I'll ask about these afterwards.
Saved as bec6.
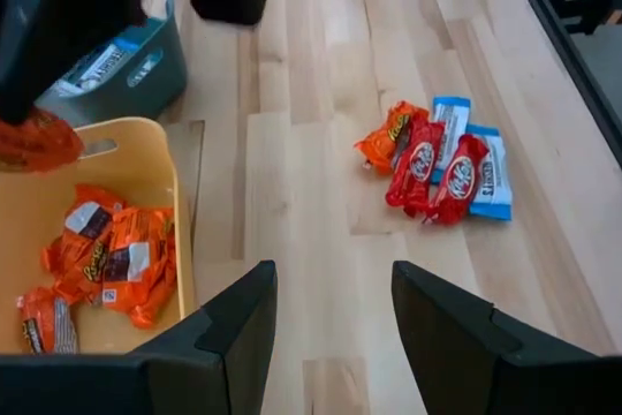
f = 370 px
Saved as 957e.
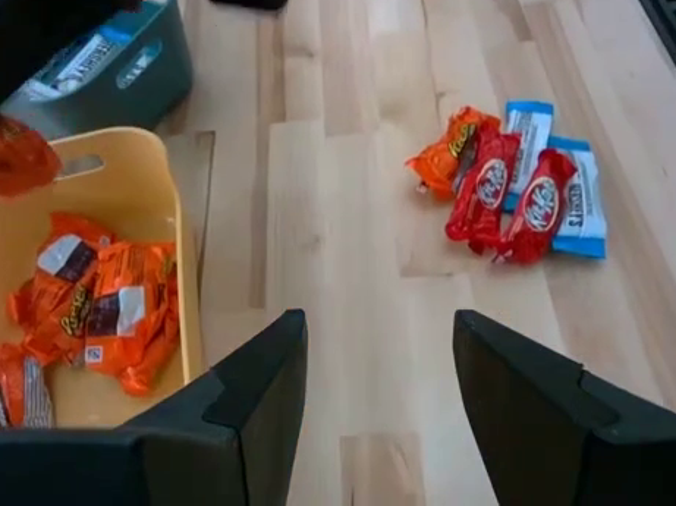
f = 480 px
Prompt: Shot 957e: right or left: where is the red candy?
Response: right

